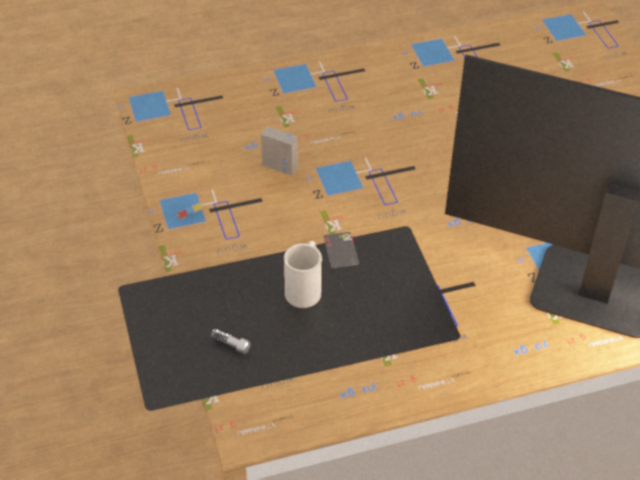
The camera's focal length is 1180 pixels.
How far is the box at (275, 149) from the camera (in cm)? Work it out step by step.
Actual span ~ 7.7 cm
Edges: (261, 145), (297, 157)
Span in pixels = sqrt((297 - 261)**2 + (157 - 145)**2) = 38 px
Distance = focal length * actual span / span in pixels = 1180 * 7.7 / 38 = 239.1 cm
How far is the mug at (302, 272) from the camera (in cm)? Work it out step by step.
Actual span ~ 11.6 cm
Edges: (302, 244), (302, 307)
Span in pixels = 307 - 244 = 63 px
Distance = focal length * actual span / span in pixels = 1180 * 11.6 / 63 = 217.3 cm
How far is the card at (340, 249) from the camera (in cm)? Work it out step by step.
Actual span ~ 5.3 cm
Edges: (328, 253), (354, 246)
Span in pixels = sqrt((354 - 328)**2 + (253 - 246)**2) = 27 px
Distance = focal length * actual span / span in pixels = 1180 * 5.3 / 27 = 231.6 cm
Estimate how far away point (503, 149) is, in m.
2.035
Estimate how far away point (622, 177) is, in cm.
198.2
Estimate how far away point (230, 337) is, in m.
2.097
